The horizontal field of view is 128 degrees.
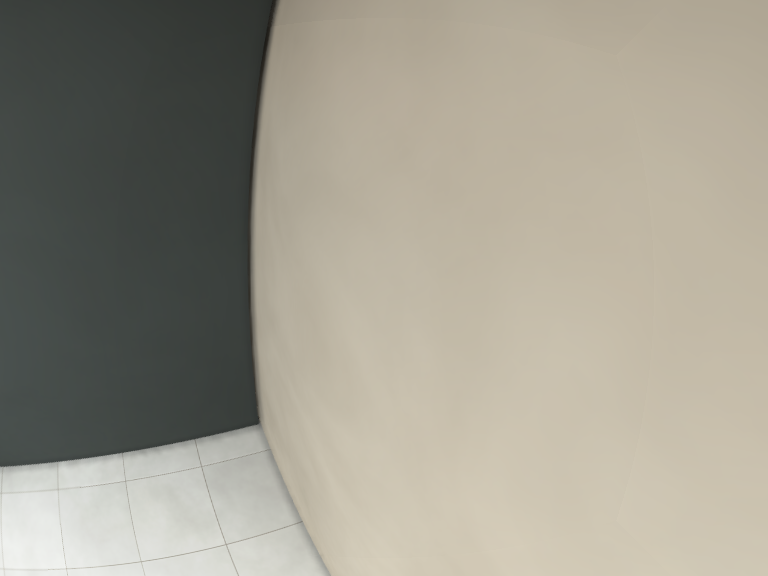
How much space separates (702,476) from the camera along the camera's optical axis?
10.1 centimetres

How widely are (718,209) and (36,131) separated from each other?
1.013 m

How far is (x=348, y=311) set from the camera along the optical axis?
0.417 m

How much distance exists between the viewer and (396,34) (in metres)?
0.256

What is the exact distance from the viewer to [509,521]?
0.224 m

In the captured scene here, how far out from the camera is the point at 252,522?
104.0 cm

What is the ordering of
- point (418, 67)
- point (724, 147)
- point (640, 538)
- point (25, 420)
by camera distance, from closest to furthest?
1. point (724, 147)
2. point (640, 538)
3. point (418, 67)
4. point (25, 420)

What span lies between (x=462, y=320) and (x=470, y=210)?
8.1 cm

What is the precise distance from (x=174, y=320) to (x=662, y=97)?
1.124 meters

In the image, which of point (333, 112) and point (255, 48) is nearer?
point (333, 112)

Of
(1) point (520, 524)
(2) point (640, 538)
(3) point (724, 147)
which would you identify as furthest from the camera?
(1) point (520, 524)

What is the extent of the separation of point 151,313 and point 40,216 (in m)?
0.438

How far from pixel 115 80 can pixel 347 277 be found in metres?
0.686

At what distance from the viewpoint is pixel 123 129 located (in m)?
0.552

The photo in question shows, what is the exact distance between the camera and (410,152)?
0.272 metres

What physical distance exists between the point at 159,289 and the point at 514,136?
96.3 centimetres

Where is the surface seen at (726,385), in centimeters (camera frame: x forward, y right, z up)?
(9.6, 15.7, -4.5)

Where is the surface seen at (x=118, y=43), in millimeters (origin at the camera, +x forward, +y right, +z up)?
(432, -554, 510)

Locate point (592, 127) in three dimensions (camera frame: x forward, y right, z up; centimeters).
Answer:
(14.1, 10.8, 8.3)

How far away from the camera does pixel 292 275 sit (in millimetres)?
597

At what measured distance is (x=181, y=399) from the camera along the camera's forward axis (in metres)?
1.094

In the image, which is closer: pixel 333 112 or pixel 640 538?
pixel 640 538

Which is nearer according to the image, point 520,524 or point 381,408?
point 520,524
